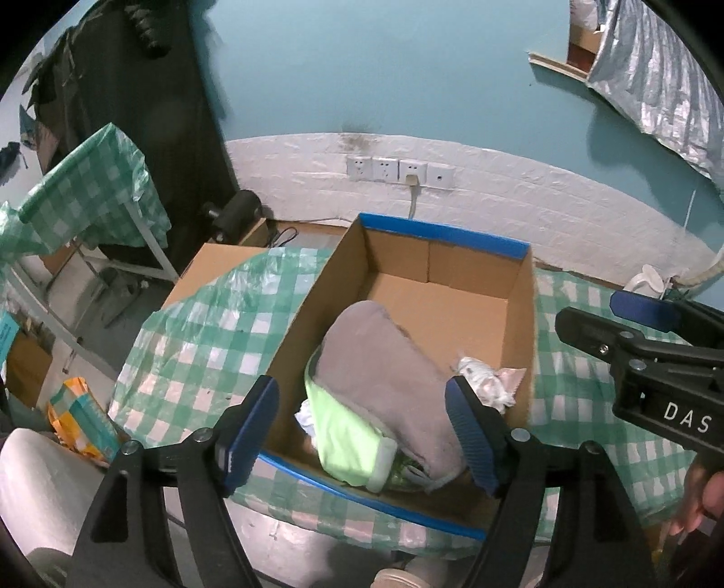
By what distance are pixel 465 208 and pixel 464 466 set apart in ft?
2.669

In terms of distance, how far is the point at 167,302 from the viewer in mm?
425

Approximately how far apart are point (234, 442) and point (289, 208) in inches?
42.91

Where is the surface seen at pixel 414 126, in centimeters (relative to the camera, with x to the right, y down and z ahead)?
(15.2, -50.3, 65.6)

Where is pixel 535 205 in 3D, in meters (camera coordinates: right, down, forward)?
(0.548, -0.313, 0.707)

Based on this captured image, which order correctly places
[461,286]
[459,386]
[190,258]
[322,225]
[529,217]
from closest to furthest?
[459,386] → [461,286] → [529,217] → [190,258] → [322,225]

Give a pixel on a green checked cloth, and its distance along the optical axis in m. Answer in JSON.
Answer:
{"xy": [203, 353], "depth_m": 0.380}

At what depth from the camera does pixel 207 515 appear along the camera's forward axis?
0.142 ft

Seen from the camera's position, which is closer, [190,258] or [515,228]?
[515,228]

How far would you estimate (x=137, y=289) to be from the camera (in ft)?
3.207

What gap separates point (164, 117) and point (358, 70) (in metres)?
0.594

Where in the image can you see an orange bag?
(81,416)

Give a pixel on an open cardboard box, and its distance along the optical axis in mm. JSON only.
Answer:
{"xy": [521, 308], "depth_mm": 284}

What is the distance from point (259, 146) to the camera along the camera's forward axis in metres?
0.832

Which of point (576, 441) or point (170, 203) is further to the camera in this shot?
point (170, 203)

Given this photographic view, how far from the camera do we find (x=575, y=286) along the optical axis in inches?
14.81

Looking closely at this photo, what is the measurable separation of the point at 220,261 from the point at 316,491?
16.71 inches

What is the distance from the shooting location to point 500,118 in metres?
0.546

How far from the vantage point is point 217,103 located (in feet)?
2.306

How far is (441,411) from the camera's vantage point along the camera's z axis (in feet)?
0.696
